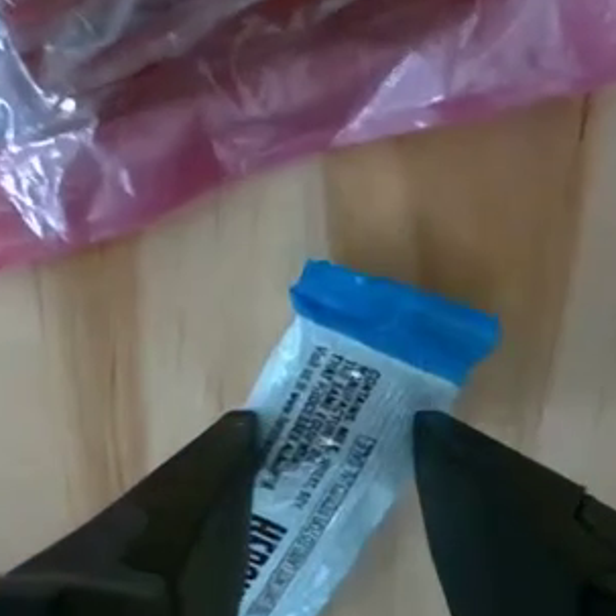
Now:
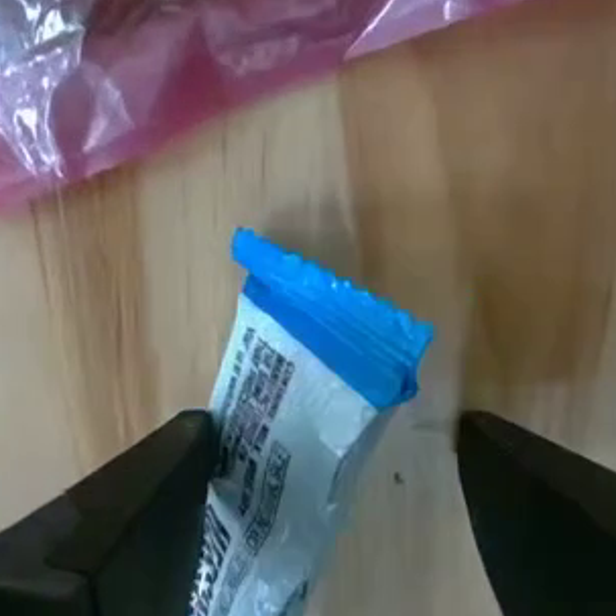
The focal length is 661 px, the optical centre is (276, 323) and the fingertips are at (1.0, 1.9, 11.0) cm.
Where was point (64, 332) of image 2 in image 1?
[61, 375]
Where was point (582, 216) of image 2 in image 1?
[533, 281]
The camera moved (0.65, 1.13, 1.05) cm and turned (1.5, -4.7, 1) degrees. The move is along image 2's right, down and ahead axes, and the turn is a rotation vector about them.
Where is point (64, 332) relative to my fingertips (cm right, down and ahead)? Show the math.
In image 1: (61, 375)
Lens distortion: small
Without the rotation = (61, 375) rotated by (-1.5, 4.7, -1) degrees = (120, 394)
Parallax in y = 394 − 332 = 62 px
Pixels from centre = 394 − 323 = 71 px
Depth = (focal length × move down − pixels from centre × move ahead) / parallax = (661 × 1.13 − 71 × 1.05) / 62 = (746.93 − 74.55) / 62 = 672.38 / 62 = 10.8 cm
Right of the camera = (x − centre x) × depth / focal length = (64 − 276) × 10.8 / 661 = -3.5 cm
Down from the camera = (y − centre y) × depth / focal length = (332 − 323) × 10.8 / 661 = 0.1 cm
Offset = (right, down, depth) − fingertips = (-3.5, 0.1, 10.8) − (1.0, 1.9, 11.0) = (-4.5, -1.8, -0.2) cm
Between the fingers? maybe
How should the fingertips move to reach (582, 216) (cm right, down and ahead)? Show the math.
In image 1: (533, 281)
Lens distortion: small
Without the rotation = (533, 281) rotated by (-1.5, 4.7, -1) degrees = (597, 292)
Parallax in y = 292 − 216 = 76 px
Pixels from centre = 292 − 323 = -31 px
Depth = (focal length × move down − pixels from centre × move ahead) / parallax = (661 × 1.13 − (-31) × 1.05) / 76 = (746.93 − (-32.55)) / 76 = 779.48 / 76 = 10.3 cm
Right of the camera = (x − centre x) × depth / focal length = (582 − 276) × 10.3 / 661 = 4.8 cm
Down from the camera = (y − centre y) × depth / focal length = (216 − 323) × 10.3 / 661 = -1.7 cm
Offset = (right, down, depth) − fingertips = (4.8, -1.7, 10.3) − (1.0, 1.9, 11.0) = (3.8, -3.6, -0.7) cm
Between the fingers? no
